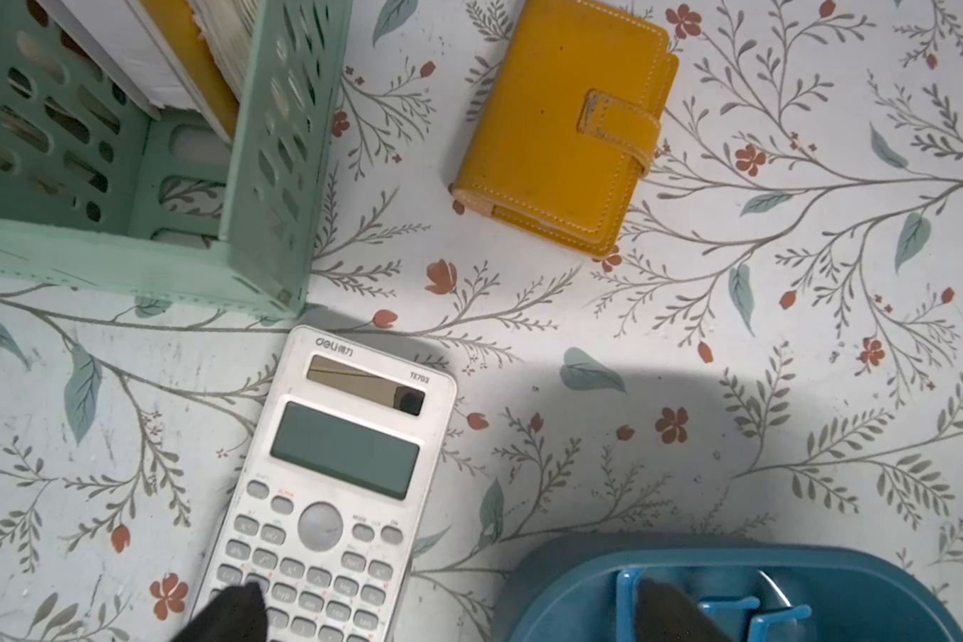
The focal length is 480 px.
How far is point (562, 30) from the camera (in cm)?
22.0
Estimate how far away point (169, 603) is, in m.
0.202
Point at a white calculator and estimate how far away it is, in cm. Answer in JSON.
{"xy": [332, 487], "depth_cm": 19.7}
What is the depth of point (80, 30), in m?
0.166
